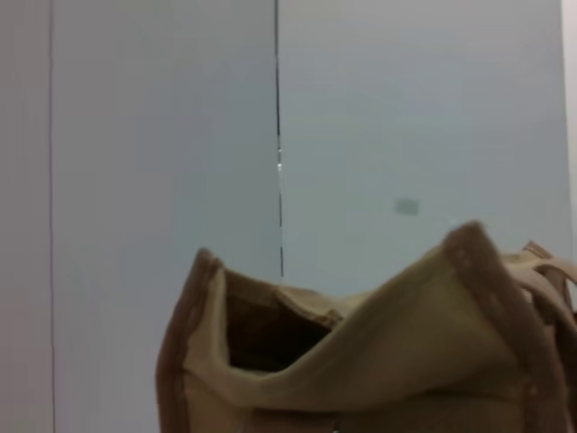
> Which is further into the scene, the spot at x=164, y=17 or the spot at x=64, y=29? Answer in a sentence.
Given the spot at x=164, y=17 and the spot at x=64, y=29, the farther one from the lens is the spot at x=164, y=17.
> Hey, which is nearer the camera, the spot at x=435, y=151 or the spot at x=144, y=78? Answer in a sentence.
Measured from the camera, the closer of the spot at x=435, y=151 and the spot at x=144, y=78 is the spot at x=144, y=78.
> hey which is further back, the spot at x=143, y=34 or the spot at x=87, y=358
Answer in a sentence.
Between the spot at x=143, y=34 and the spot at x=87, y=358, the more distant from the lens is the spot at x=143, y=34.
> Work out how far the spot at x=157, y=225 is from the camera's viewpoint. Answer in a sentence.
The camera is separated from the spot at x=157, y=225 by 26.1 inches.
